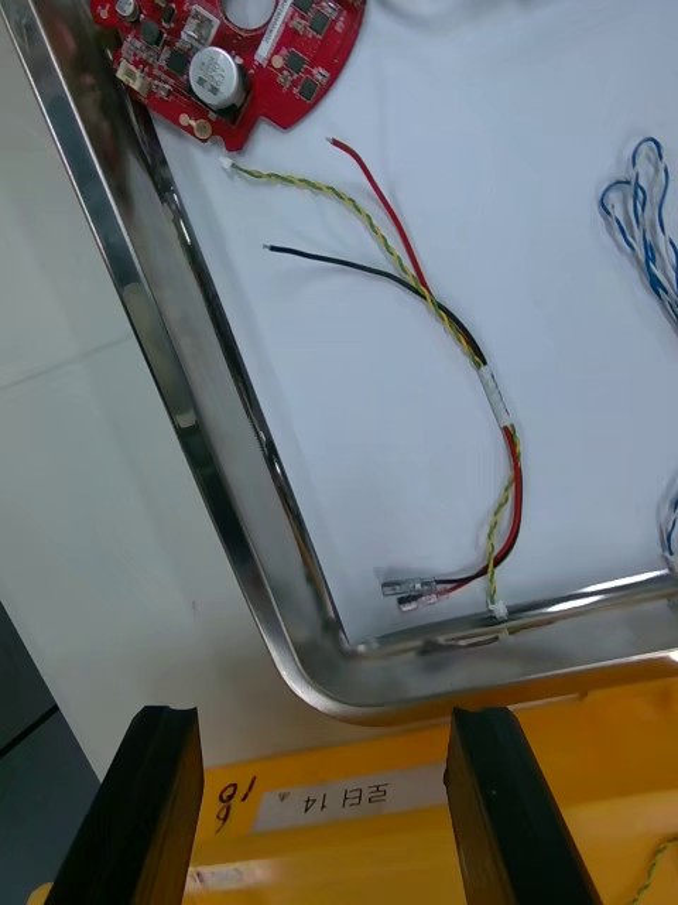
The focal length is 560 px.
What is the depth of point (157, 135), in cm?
20.1
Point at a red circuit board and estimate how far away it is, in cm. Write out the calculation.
Location: (286, 67)
Opposite edges: (119, 75), (338, 75)
Span in the image = 338 - 119 = 219 px
True span ≈ 7.4 cm
Distance = focal length × true span / span in the image = 560 × 7.4 / 219 = 18.9 cm
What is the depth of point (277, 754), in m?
0.283
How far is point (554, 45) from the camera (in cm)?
17.5
